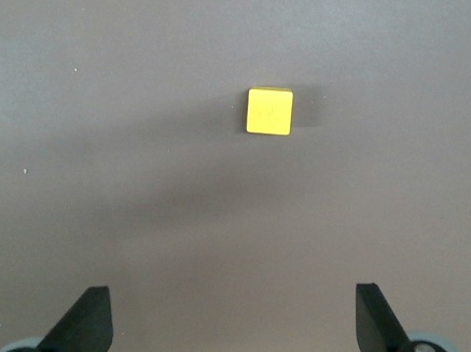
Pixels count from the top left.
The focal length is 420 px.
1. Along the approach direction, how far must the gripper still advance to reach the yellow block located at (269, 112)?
About 33 cm.
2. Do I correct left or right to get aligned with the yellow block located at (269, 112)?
Right.
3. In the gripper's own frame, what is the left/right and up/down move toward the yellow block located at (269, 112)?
Right: 2 cm; up: 5 cm.
